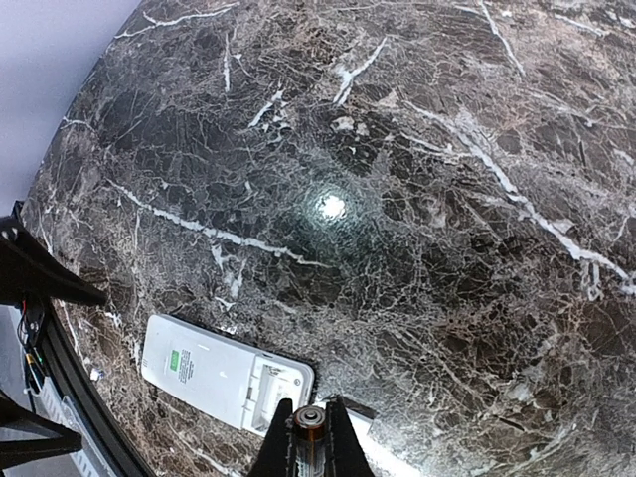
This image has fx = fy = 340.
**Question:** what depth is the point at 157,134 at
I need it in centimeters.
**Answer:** 31.0 cm

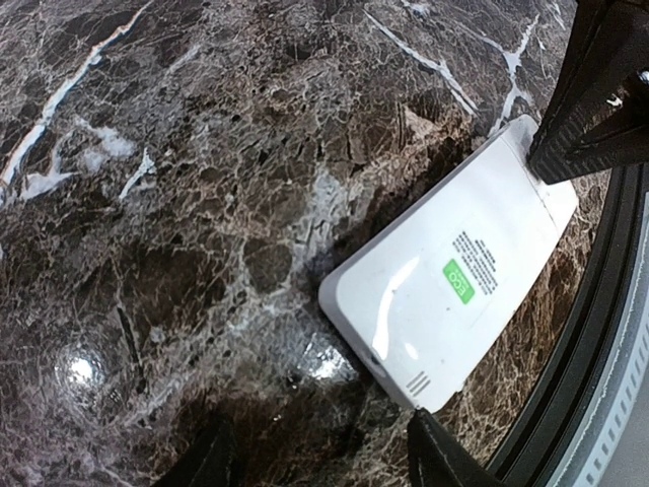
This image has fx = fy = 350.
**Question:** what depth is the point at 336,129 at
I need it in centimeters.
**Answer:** 12.3 cm

